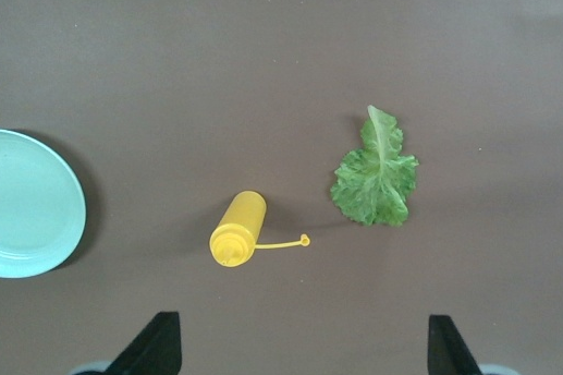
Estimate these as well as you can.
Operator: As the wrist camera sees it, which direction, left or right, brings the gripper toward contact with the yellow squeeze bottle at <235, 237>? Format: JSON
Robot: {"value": "left"}
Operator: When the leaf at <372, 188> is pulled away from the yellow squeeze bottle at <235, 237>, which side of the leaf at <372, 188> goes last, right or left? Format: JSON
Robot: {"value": "left"}
